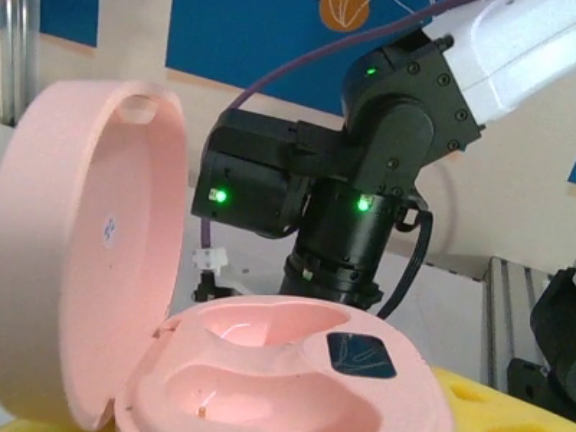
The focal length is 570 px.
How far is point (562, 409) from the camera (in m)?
0.41
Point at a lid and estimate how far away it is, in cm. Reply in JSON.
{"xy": [124, 130], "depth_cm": 7.7}
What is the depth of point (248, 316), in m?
0.10
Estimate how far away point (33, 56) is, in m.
0.85
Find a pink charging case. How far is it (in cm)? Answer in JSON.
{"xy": [274, 418], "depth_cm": 6.7}
